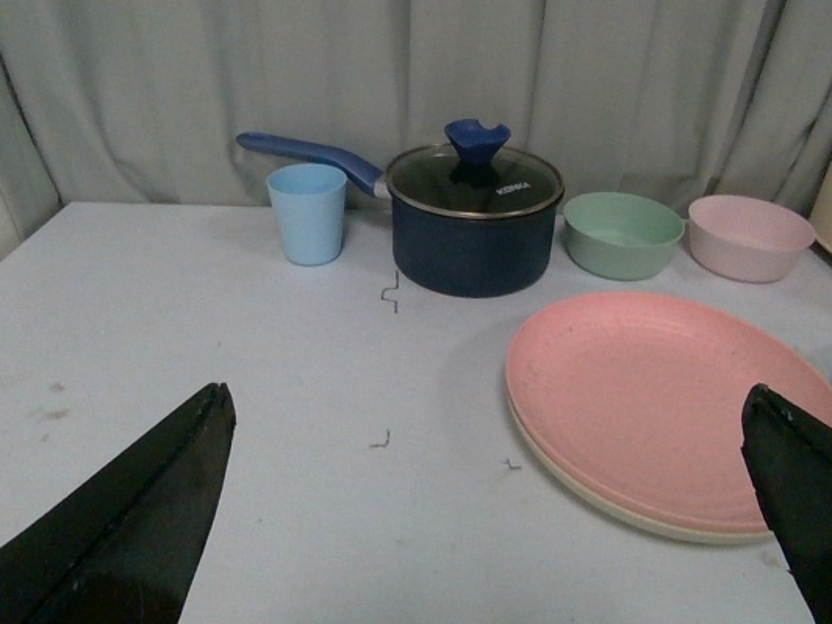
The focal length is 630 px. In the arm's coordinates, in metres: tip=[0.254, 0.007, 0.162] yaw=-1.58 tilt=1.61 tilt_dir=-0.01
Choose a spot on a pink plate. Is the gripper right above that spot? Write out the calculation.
Pink plate: at (673, 398)
Where the gripper would land: below the image
Error right in the image ≈ 0.186 m
Error up in the image ≈ 0.276 m
Image right, in the arm's axes = (cos(yaw), sin(yaw)) = (cos(-1.58), sin(-1.58)) = (-0.009, -1.000)
Image up, in the arm's axes = (-sin(yaw), cos(yaw)) = (1.000, -0.009)
Move = error right × image right + error up × image up = 0.186 × (-0.009, -1.000) + 0.276 × (1.000, -0.009) = (0.274, -0.188) m
New position = tip + move = (0.254, 0.007) + (0.274, -0.188) = (0.528, -0.181) m
Length of the move = √(0.274² + (-0.188)²) = 0.332 m
Lined up (within 0.02 m)? 0.332 ≥ 0.02, so no
